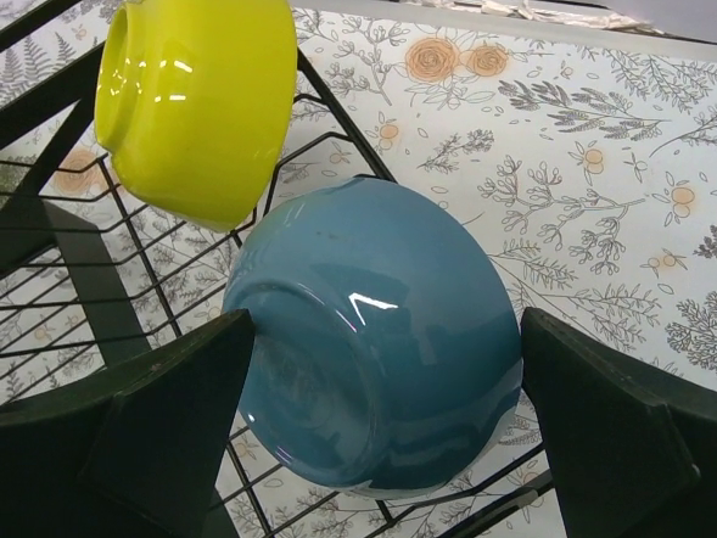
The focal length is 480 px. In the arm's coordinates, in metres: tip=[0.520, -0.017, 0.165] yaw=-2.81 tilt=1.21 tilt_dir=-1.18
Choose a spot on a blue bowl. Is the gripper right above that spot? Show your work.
Blue bowl: pixel (377, 326)
Where the gripper would land: (385, 320)
Gap right in the picture ≈ 0.001 m
Gap up in the picture ≈ -0.006 m
Picture right, in the arm's axes = (cos(yaw), sin(yaw)) = (cos(-2.81), sin(-2.81)) = (-0.946, -0.326)
Picture up, in the arm's axes = (-sin(yaw), cos(yaw)) = (0.326, -0.946)
Move = gap right × picture right + gap up × picture up = 0.001 × (-0.946, -0.326) + (-0.006) × (0.326, -0.946) = (-0.003, 0.005) m
Goal = tip + move = (0.520, -0.017) + (-0.003, 0.005) = (0.517, -0.012) m
Distance to move = √((-0.003)² + 0.005²) = 0.006 m
Lined up (within 0.02 m)? 0.006 < 0.02, so yes
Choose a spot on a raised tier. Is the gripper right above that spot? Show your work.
Raised tier: pixel (73, 265)
Where the gripper would land: (385, 320)
Gap right in the picture ≈ -0.195 m
Gap up in the picture ≈ 0.052 m
Picture right, in the arm's axes = (cos(yaw), sin(yaw)) = (cos(-2.81), sin(-2.81)) = (-0.946, -0.326)
Picture up, in the arm's axes = (-sin(yaw), cos(yaw)) = (0.326, -0.946)
Move = gap right × picture right + gap up × picture up = -0.195 × (-0.946, -0.326) + 0.052 × (0.326, -0.946) = (0.201, 0.014) m
Goal = tip + move = (0.520, -0.017) + (0.201, 0.014) = (0.721, -0.003) m
Distance to move = √(0.201² + 0.014²) = 0.201 m
Lined up (within 0.02 m)? 0.201 ≥ 0.02, so no
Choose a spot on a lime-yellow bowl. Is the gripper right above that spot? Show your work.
Lime-yellow bowl: pixel (195, 89)
Where the gripper would land: (385, 320)
Gap right in the picture ≈ -0.066 m
Gap up in the picture ≈ 0.080 m
Picture right, in the arm's axes = (cos(yaw), sin(yaw)) = (cos(-2.81), sin(-2.81)) = (-0.946, -0.326)
Picture up, in the arm's axes = (-sin(yaw), cos(yaw)) = (0.326, -0.946)
Move = gap right × picture right + gap up × picture up = -0.066 × (-0.946, -0.326) + 0.080 × (0.326, -0.946) = (0.089, -0.054) m
Goal = tip + move = (0.520, -0.017) + (0.089, -0.054) = (0.609, -0.071) m
Distance to move = √(0.089² + (-0.054)²) = 0.104 m
Lined up (within 0.02 m)? 0.104 ≥ 0.02, so no
